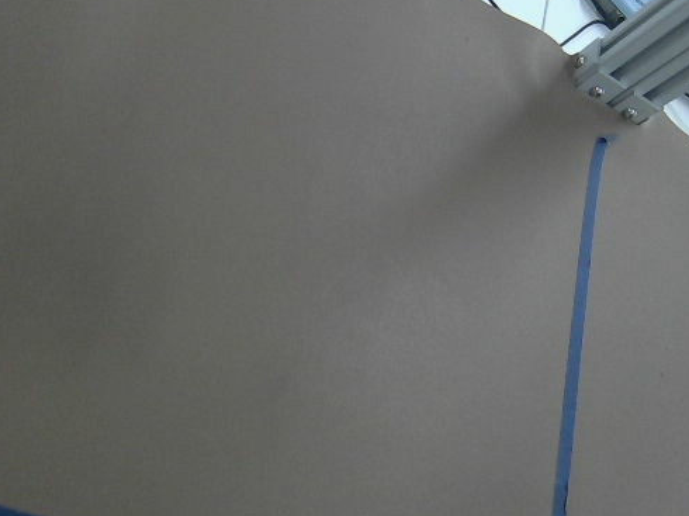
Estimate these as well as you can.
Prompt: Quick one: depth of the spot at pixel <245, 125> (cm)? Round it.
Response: 35

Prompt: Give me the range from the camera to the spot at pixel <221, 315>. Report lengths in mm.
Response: 311

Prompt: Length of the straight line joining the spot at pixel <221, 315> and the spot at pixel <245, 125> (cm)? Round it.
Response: 11

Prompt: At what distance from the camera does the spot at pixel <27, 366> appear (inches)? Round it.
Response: 11

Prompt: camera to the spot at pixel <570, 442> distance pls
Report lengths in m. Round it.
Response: 0.38

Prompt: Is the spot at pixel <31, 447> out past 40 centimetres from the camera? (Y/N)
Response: N

